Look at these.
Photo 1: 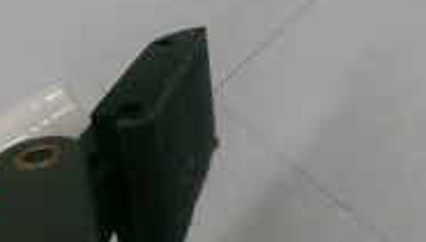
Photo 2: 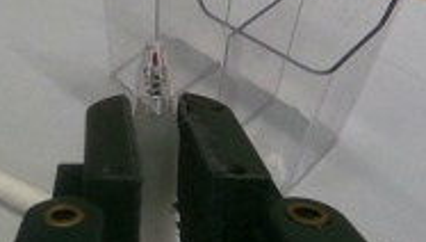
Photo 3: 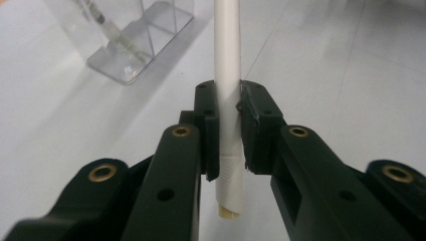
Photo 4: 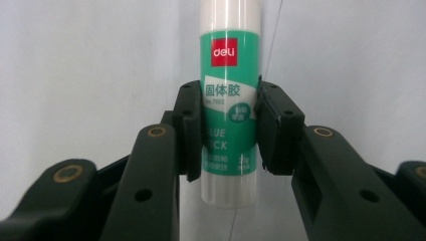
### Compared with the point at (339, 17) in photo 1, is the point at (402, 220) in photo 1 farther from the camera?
No.

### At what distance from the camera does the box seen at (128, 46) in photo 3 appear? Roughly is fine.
Approx. 186 millimeters.

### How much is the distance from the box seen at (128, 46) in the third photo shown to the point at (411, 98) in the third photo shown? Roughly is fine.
Approx. 282 millimeters.

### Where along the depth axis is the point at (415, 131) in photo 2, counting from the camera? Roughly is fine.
Approx. 296 millimeters.

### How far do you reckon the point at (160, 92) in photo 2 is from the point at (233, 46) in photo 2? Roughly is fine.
Approx. 122 millimeters.

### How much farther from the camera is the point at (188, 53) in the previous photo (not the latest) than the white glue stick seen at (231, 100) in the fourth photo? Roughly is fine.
156 millimeters.

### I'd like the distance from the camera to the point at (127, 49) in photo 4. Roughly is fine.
Approx. 116 millimeters.

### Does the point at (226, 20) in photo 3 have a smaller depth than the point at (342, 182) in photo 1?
Yes.

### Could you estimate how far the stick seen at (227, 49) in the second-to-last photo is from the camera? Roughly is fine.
Approx. 92 millimeters.

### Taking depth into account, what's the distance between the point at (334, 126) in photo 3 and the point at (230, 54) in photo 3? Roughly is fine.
Approx. 154 millimeters.

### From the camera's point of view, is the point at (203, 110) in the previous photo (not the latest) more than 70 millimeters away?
Yes.

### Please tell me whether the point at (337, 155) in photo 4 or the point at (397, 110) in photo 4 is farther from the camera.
The point at (397, 110) in photo 4.

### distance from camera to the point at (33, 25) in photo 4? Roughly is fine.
Approx. 119 millimeters.

